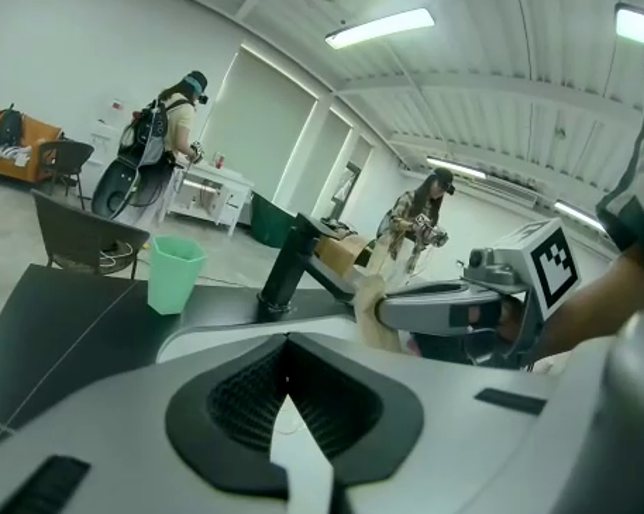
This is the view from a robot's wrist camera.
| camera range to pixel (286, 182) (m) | 3.45 |
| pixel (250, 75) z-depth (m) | 2.21 |
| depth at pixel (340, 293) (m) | 0.30 |
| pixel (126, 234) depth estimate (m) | 0.58 |
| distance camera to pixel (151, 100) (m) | 1.56 |
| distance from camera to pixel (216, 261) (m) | 1.93 |
